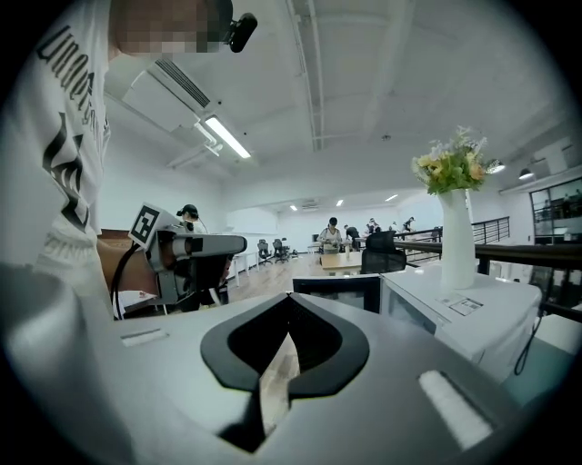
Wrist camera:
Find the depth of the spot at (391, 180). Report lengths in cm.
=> 299.8 cm
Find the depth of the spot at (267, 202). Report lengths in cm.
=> 369.6 cm
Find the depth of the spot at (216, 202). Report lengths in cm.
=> 369.8 cm
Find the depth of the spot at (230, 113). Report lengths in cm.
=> 194.2 cm
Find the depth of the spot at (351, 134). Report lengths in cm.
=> 269.7 cm
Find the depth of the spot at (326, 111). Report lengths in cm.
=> 215.8 cm
